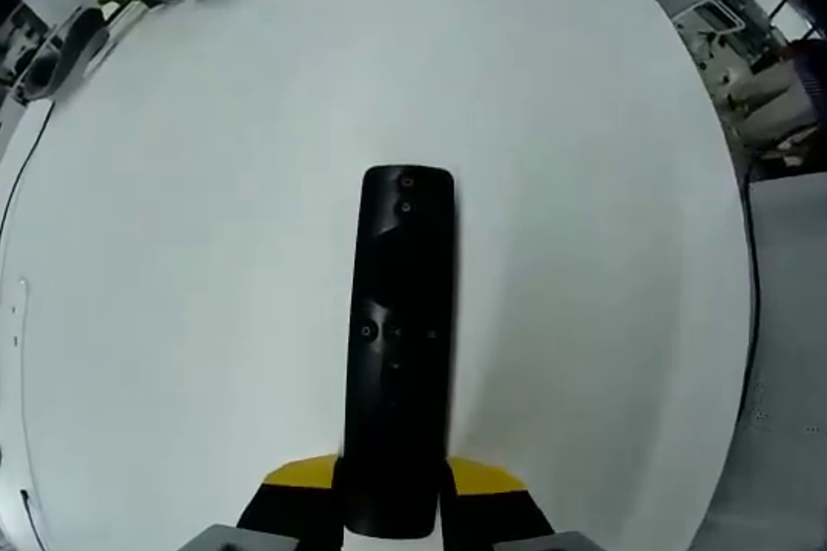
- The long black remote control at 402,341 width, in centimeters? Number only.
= 3.6
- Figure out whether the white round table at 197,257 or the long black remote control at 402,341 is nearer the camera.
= long black remote control
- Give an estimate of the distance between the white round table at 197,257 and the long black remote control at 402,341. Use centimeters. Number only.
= 11.1
